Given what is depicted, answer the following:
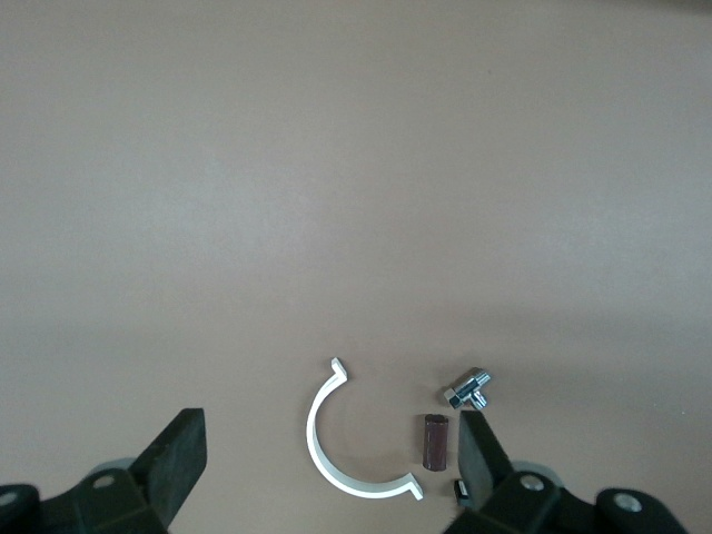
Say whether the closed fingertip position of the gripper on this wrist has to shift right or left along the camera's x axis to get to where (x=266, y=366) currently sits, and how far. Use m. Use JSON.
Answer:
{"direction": "left", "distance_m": 0.108}

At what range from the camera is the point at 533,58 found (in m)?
0.53

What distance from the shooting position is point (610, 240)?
1.734 ft

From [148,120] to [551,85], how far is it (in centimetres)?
50.6

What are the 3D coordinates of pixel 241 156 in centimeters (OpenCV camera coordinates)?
(-14.8, -14.6, 54.2)

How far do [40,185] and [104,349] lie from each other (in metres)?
0.23

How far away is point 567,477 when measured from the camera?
0.54 metres

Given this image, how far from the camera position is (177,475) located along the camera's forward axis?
0.424ft

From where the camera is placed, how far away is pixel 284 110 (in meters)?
0.54

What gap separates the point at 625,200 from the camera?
0.53 metres

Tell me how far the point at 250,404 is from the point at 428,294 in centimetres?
26.7

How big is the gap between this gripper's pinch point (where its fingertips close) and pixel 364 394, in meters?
0.39

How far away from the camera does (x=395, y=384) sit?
1.784ft

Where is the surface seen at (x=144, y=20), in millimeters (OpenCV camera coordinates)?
(-273, -318, 541)

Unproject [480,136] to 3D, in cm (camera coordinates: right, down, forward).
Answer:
(14.9, -16.7, 53.1)

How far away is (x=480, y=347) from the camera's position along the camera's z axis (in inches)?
21.20

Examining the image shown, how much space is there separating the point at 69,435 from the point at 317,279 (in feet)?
1.27

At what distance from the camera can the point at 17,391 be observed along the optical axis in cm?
56.2

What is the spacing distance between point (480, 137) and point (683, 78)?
254 mm

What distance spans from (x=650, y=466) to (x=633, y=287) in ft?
0.74

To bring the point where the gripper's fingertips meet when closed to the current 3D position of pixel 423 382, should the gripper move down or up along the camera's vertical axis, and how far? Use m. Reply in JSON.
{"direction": "down", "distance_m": 0.076}

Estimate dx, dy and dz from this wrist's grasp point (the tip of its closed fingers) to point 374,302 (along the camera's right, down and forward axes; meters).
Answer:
(0.029, -0.024, 0.377)
